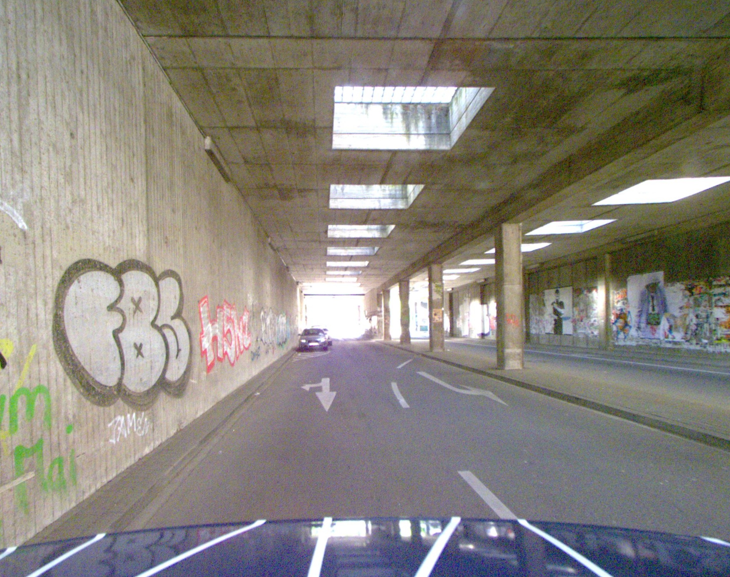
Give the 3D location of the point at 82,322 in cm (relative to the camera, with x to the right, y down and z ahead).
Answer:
(-249, 30, 306)

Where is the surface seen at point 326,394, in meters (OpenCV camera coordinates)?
(-0.97, 2.56, 8.85)

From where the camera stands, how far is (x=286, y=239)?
14.6 metres

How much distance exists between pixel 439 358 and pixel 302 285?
19.2m

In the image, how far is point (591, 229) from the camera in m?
15.7

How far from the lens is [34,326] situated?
251 centimetres

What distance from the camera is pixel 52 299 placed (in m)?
2.72

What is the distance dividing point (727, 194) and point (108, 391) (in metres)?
15.1

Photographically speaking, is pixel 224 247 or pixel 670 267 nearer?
pixel 224 247

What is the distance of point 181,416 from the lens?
16.8 ft

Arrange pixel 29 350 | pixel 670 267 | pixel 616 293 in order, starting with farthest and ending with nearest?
pixel 616 293, pixel 670 267, pixel 29 350

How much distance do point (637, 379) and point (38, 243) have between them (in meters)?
12.7

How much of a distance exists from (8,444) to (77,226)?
181cm

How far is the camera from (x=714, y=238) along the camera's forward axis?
14443 mm

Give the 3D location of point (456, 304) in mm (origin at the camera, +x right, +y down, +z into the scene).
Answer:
(8985, 1744, 39723)

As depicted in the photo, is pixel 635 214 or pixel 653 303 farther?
pixel 653 303

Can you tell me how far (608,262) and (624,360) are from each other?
5.16m

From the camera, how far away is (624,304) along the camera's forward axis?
18159 mm

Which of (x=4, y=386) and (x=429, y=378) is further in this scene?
(x=429, y=378)

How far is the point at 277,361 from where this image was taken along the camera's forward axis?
1592 cm

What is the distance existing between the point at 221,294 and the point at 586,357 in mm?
15761

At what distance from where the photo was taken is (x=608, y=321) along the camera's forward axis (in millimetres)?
18837

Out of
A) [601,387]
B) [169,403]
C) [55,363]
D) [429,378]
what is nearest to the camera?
[55,363]
